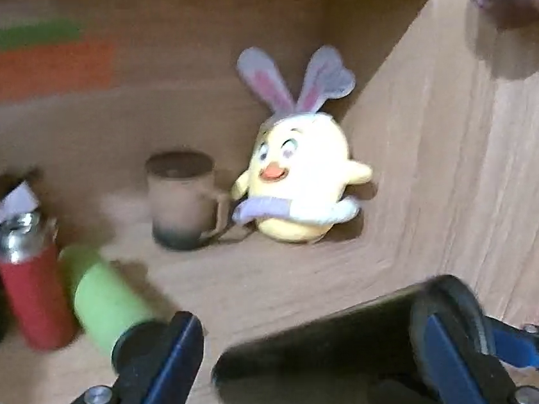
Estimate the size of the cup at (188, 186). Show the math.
Actual size: about 13.5 cm
Edge pixels: (184, 150), (195, 249)
Apparent size = sqrt((195 - 184)^2 + (249 - 150)^2) = 100 px
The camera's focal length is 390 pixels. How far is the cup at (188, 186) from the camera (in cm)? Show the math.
Depth = focal length * actual size / apparent size = 390 * 13.5 / 100 = 52.6 cm
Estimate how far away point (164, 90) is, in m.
0.49
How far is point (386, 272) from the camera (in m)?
0.52
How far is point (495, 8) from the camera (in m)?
0.28
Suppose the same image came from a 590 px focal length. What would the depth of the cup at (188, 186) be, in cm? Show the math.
Depth = focal length * actual size / apparent size = 590 * 13.5 / 100 = 79.7 cm
